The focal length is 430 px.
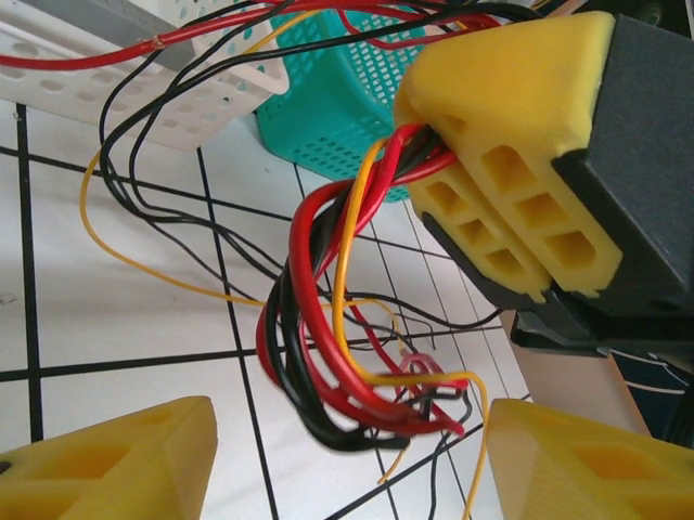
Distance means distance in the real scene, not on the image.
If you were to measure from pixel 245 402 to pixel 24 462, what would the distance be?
17.1 centimetres

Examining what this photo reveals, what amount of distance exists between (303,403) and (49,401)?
0.460ft

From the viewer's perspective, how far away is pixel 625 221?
7.9 cm

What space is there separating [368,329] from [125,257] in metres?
0.197

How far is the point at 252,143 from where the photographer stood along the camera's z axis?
0.333 meters

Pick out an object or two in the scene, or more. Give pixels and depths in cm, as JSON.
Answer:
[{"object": "tiles", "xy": [130, 325], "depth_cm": 19.8}]

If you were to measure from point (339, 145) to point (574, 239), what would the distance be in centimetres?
26.2

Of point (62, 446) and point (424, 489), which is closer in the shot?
point (62, 446)

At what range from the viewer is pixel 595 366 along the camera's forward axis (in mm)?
616

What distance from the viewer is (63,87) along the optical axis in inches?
7.67

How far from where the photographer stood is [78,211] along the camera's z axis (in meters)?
0.201

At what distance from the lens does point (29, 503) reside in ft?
0.195

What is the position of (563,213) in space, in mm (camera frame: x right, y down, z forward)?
(45, -10, 89)

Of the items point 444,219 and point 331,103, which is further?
point 331,103

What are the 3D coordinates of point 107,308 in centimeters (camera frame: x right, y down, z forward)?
(-10.8, 2.1, 19.4)

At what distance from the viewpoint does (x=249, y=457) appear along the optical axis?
0.218 meters

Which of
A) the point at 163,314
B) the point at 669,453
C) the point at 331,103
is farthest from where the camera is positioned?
the point at 331,103

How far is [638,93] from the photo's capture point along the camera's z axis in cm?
8.3
